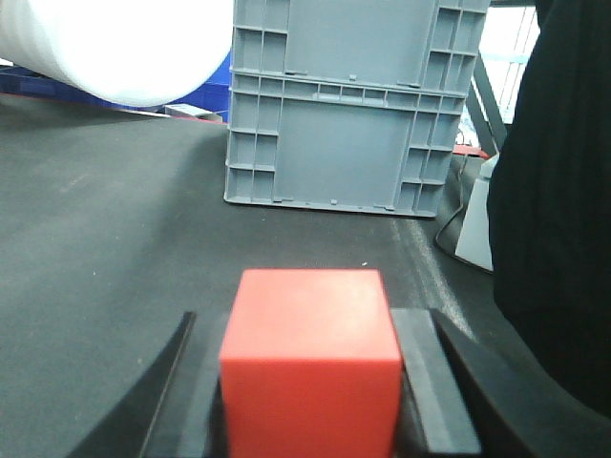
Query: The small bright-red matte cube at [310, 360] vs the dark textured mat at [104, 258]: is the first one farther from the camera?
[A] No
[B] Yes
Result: [A]
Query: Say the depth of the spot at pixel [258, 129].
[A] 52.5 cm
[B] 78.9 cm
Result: [B]
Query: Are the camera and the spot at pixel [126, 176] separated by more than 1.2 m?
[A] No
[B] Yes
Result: [A]
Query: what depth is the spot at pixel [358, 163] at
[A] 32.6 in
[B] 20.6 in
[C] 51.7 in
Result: [A]
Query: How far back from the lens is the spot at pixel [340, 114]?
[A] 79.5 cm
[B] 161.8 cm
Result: [A]
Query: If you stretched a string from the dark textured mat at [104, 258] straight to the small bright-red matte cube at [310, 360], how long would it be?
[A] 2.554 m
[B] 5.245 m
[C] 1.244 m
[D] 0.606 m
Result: [D]
